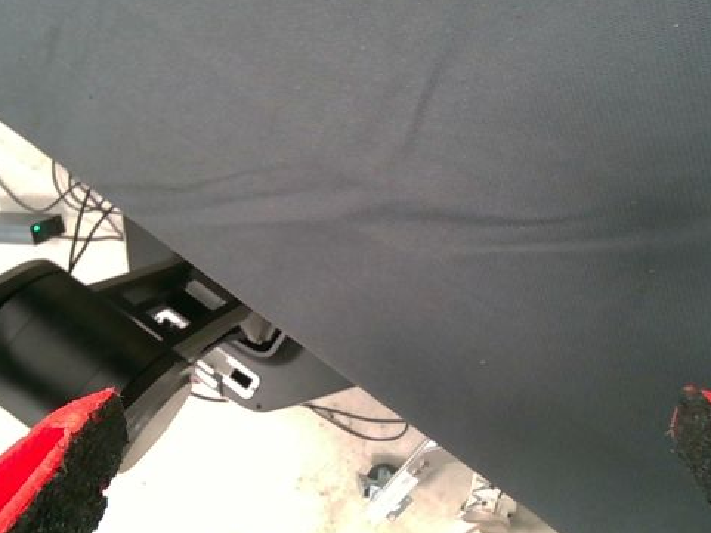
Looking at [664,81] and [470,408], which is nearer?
[664,81]

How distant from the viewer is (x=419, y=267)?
17.7 cm

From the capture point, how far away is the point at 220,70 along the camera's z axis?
0.571 ft

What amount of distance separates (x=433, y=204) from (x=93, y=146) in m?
0.122

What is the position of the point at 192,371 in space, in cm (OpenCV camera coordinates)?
(-14.9, 9.6, 52.0)

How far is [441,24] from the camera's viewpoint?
0.150 metres

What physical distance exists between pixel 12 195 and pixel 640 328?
1.678 m

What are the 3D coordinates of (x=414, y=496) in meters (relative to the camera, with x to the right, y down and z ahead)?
(0.147, 0.574, 1.408)

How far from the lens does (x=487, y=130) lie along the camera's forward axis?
0.511 ft

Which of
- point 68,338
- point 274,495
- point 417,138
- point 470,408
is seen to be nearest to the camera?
point 417,138

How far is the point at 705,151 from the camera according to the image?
0.140 m

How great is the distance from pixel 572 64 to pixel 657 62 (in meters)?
0.019

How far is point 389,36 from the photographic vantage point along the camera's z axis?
15.5 centimetres

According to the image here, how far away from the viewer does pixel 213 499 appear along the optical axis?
1.682m

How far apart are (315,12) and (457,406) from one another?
0.130 m

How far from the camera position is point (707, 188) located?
0.470 feet

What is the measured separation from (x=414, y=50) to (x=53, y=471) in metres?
0.130

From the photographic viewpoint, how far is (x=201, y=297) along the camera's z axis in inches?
31.38

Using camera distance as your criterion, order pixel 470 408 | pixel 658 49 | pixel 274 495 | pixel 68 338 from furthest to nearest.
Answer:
pixel 274 495
pixel 68 338
pixel 470 408
pixel 658 49

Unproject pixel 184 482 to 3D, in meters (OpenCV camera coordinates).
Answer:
(-0.516, 0.650, 1.694)

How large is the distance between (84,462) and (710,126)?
0.497ft

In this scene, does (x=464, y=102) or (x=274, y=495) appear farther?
(x=274, y=495)

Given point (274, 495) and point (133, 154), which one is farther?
point (274, 495)
